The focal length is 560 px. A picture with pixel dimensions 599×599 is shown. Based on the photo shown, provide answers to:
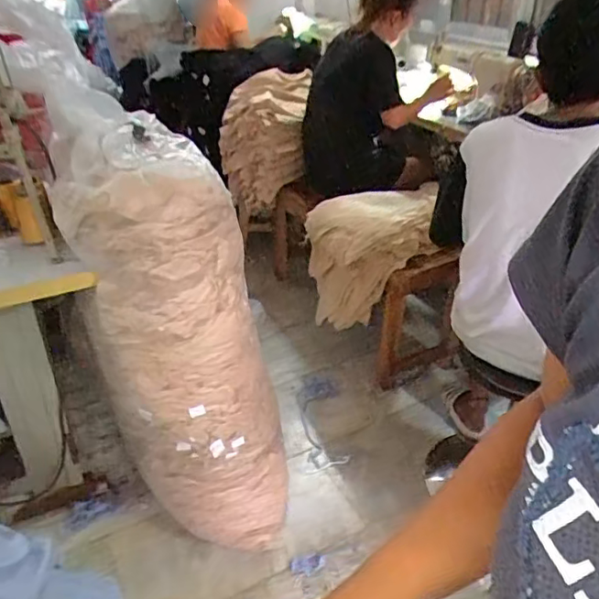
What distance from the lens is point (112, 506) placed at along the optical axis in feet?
4.966

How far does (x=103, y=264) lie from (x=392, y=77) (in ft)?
5.707

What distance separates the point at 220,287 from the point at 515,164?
0.639 meters

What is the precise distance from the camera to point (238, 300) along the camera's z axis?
118.6 centimetres

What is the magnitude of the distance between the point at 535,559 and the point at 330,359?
179.1 centimetres

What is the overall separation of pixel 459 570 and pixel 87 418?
148.7cm

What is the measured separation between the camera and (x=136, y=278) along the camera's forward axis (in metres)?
1.055

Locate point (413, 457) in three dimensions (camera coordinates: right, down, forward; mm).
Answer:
(340, 471, 1663)

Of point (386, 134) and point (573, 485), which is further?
point (386, 134)

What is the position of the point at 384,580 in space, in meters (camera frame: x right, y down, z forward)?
(0.053, 0.174, 0.347)

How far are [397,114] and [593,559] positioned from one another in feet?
5.549

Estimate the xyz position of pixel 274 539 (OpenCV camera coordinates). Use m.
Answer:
(-0.063, 0.606, 1.407)

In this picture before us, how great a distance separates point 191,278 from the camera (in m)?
1.071

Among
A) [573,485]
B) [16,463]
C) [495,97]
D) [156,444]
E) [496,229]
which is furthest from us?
[495,97]

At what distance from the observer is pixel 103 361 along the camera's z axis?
3.930ft

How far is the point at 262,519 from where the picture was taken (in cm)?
141.5

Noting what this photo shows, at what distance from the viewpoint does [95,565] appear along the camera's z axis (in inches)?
52.21

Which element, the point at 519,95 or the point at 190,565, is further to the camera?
the point at 519,95

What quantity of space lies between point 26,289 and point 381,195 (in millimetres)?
1107

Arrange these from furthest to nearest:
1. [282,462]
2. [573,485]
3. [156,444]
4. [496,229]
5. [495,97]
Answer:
[495,97] > [282,462] > [156,444] > [496,229] > [573,485]

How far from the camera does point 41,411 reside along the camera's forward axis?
1.447 metres

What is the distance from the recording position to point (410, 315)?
1.862m
